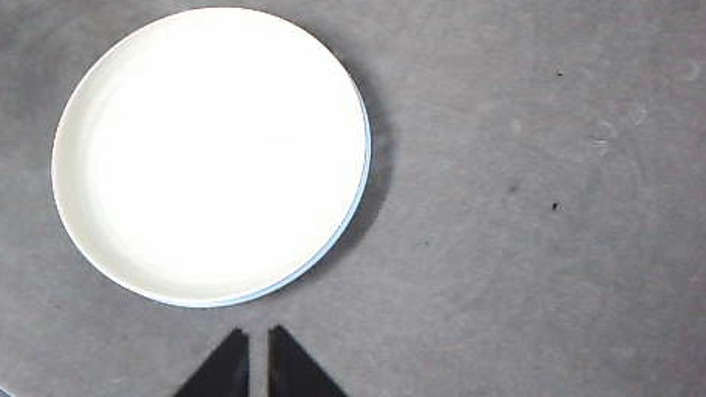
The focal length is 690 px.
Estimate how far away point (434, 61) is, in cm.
46.4
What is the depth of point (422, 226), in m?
0.422
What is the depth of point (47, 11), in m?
0.562
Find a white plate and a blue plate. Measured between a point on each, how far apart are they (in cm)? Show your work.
White plate: pixel (209, 155), depth ≈ 46.7 cm
Blue plate: pixel (356, 189), depth ≈ 41.9 cm
Offset across the image ≈ 9.4 cm
Depth offset = 46.7 - 41.9 = 4.8 cm
Straight-line distance = √(offset across the image² + depth offset²) = √(9.4² + 4.8²) = 10.6 cm
